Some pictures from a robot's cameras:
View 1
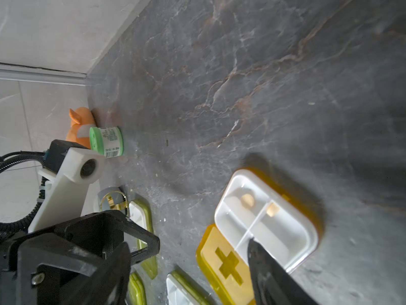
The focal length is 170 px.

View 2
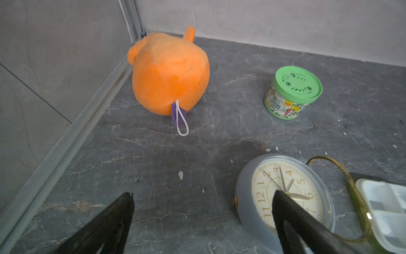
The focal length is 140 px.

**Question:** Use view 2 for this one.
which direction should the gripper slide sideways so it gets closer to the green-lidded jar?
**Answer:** Right.

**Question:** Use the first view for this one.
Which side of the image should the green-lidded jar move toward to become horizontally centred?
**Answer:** Right.

